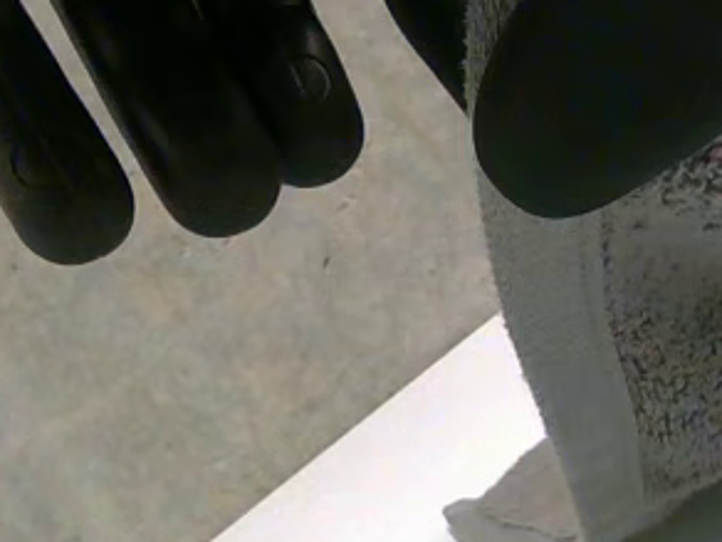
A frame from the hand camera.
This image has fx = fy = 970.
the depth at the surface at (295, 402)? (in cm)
64.7 centimeters
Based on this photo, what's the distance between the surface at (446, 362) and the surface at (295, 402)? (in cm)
10.4 centimeters
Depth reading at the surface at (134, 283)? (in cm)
61.8 centimeters
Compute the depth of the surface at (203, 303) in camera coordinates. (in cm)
62.8 centimeters
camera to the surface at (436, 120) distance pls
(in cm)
64.8 centimeters
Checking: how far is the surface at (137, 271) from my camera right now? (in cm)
61.8 centimeters
